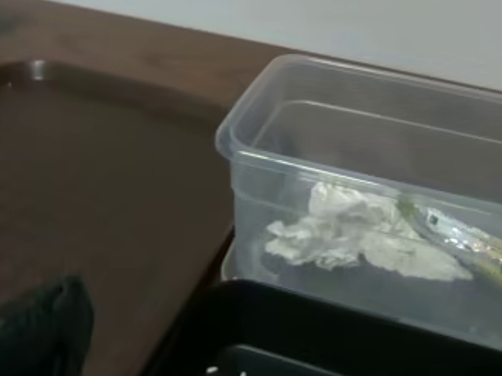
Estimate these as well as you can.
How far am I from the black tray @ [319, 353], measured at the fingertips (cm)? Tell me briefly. Straight-line range from the fingertips to the black tray @ [319, 353]: 18.1cm.
